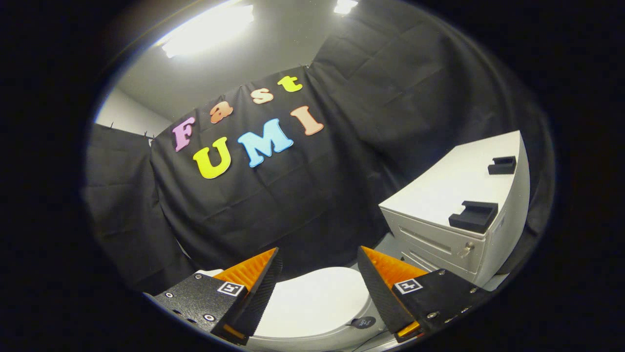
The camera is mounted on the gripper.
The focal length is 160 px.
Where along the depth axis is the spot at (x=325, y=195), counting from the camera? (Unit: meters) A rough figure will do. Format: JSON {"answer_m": 1.16}
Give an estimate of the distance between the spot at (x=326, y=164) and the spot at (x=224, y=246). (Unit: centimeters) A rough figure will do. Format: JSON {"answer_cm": 104}
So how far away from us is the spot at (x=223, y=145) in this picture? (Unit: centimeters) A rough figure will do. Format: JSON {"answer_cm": 105}
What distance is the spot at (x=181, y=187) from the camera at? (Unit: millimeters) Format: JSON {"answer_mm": 899}
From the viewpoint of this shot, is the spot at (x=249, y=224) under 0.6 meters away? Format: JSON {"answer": false}
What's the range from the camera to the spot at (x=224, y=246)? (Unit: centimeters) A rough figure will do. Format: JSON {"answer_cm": 93}
